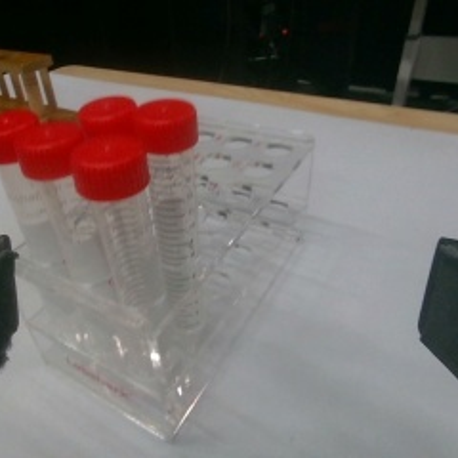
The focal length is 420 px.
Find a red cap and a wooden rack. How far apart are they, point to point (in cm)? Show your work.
Red cap: at (109, 159), depth ≈ 11.3 cm
Wooden rack: at (8, 67), depth ≈ 38.7 cm
Gap across the image ≈ 19.1 cm
Depth gap = 38.7 - 11.3 = 27.4 cm
Distance = sqrt(gap across the image^2 + depth gap^2) = sqrt(19.1^2 + 27.4^2) = 33.4 cm
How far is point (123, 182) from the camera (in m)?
0.115
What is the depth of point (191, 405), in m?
0.184
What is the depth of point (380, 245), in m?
0.257
